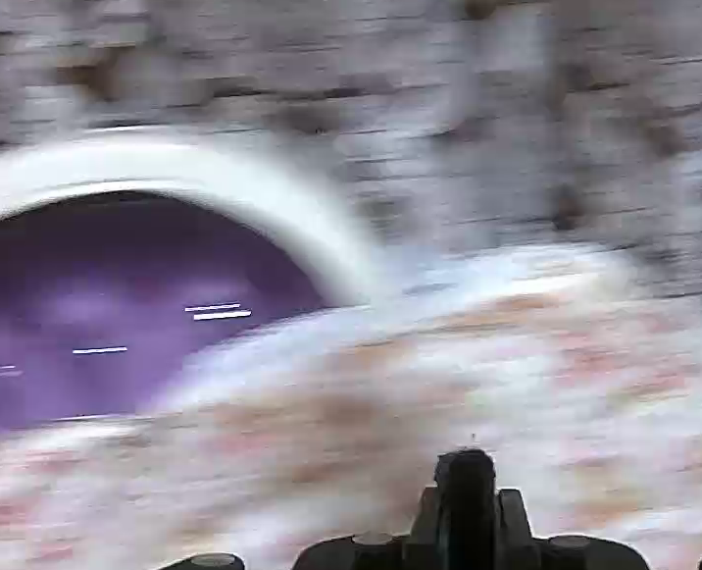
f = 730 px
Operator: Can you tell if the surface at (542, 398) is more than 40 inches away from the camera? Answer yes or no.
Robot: no
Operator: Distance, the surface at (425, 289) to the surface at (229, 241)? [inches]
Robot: It comes to 6.0 inches.
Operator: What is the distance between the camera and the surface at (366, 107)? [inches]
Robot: The surface at (366, 107) sits about 19.1 inches away.
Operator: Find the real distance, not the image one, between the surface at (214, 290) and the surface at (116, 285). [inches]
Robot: I get 2.8 inches.
